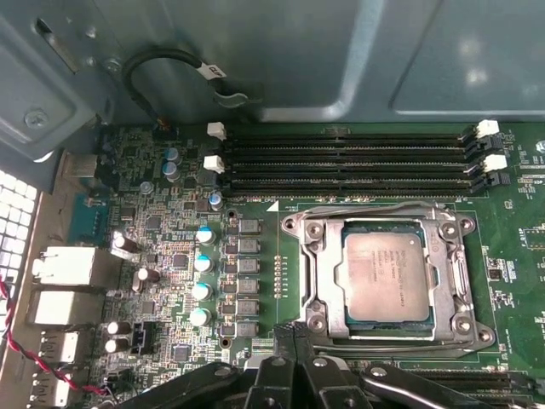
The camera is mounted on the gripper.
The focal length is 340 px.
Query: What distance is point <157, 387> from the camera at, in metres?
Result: It's roughly 0.093 m from the lens.
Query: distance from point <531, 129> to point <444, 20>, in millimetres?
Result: 108 mm
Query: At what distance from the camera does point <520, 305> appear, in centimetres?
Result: Somewhere near 16.6 cm.
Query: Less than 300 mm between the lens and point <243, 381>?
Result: Yes.
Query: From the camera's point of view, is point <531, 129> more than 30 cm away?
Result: No.
